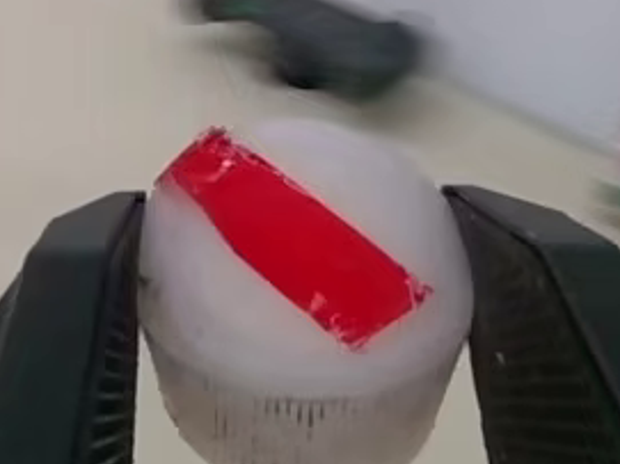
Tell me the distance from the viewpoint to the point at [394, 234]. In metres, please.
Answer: 0.090
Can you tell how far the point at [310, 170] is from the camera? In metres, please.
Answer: 0.092
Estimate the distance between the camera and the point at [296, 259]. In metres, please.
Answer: 0.087
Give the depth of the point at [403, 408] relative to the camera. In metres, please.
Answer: 0.089
